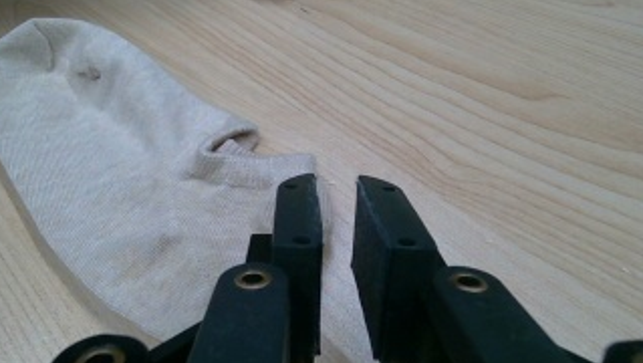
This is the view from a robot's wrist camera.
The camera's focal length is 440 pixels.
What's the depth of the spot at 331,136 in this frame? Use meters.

0.179 m

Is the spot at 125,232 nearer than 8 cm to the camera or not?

no

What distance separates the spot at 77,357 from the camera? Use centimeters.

5.6 cm

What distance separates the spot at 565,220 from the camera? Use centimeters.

15.0 cm

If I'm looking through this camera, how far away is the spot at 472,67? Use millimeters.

210 mm

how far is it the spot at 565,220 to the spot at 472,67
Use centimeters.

9.0 cm

